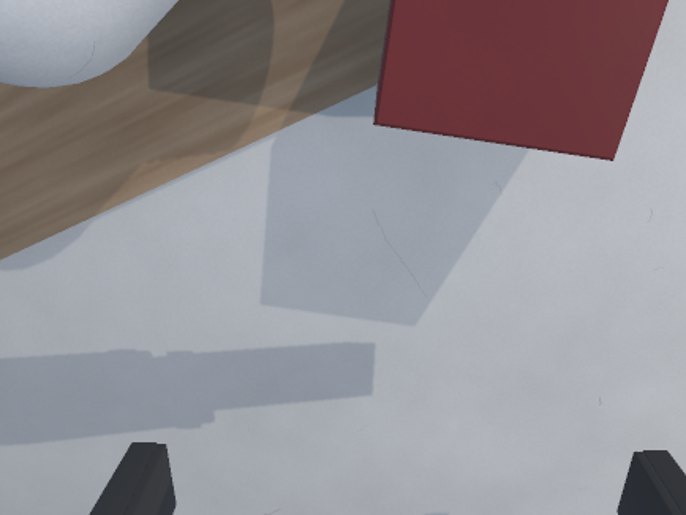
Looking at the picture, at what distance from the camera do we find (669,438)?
201 mm

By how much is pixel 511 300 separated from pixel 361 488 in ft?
0.313

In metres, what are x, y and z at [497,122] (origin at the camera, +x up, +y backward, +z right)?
(0.026, -0.114, 0.030)

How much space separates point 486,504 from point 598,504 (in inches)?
1.67

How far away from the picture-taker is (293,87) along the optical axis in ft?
0.530

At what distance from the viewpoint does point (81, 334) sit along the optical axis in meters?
0.200

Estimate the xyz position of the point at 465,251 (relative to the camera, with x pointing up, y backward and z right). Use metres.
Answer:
(0.001, -0.178, 0.037)

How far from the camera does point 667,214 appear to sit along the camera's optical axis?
16.9 centimetres

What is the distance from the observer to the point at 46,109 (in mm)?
169

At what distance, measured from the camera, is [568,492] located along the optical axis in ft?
0.703

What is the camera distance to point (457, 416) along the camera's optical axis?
20.3 cm

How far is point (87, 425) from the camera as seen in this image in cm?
21.6

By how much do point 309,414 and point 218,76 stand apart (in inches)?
4.57
